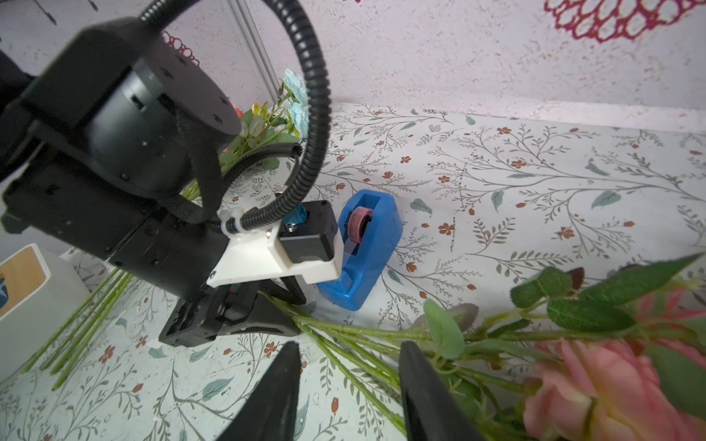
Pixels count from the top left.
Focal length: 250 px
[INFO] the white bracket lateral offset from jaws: left 6.5 cm
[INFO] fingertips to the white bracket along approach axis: 7.2 cm
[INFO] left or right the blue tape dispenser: right
